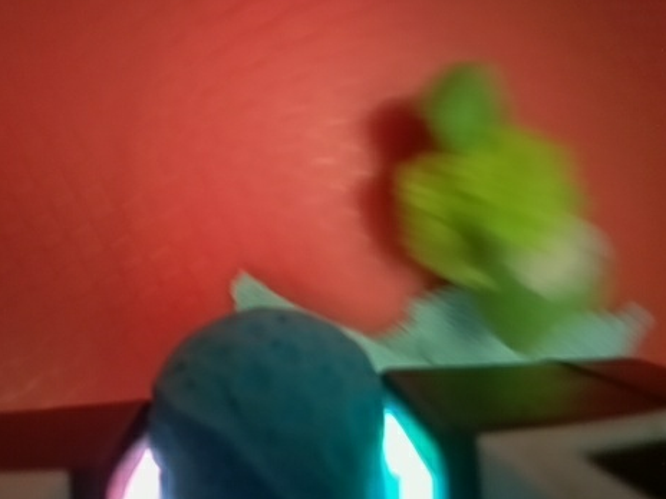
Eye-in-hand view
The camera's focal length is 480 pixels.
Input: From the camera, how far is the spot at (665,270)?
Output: It's about 15.3 cm away.
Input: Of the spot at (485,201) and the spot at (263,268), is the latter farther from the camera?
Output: yes
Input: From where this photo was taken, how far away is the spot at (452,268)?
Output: I'd estimate 11.1 cm.
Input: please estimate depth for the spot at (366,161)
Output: About 12.8 cm from the camera.
